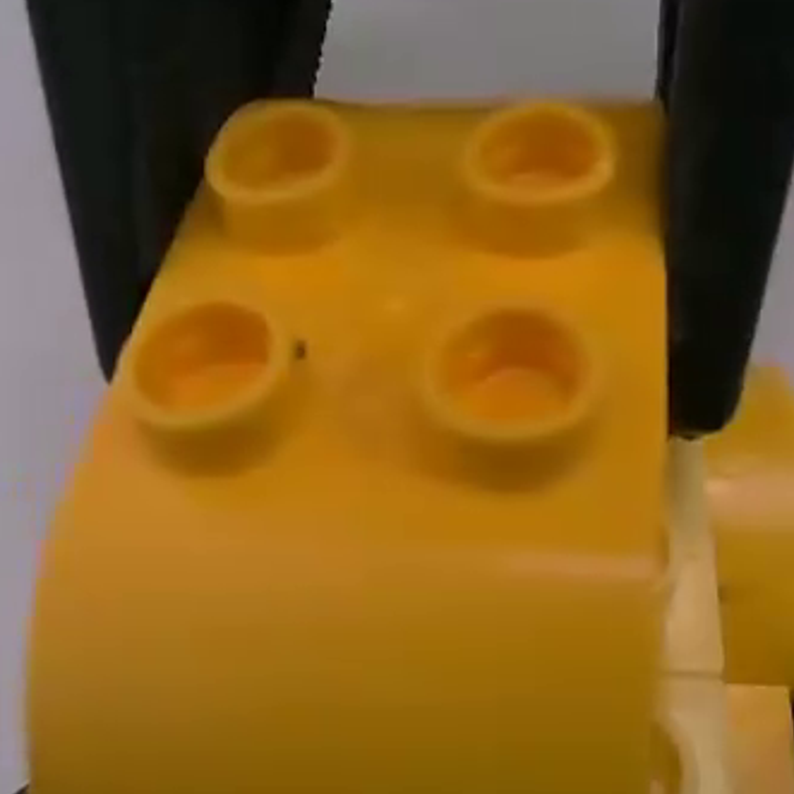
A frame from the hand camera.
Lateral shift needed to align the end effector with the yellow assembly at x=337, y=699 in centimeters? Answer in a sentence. The arm's lateral step to align the jaws with the yellow assembly at x=337, y=699 is 0.7 cm to the left.
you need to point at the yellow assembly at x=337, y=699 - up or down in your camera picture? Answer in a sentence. In the wrist camera image, pointing straight at the yellow assembly at x=337, y=699 requires the gripper to move up.
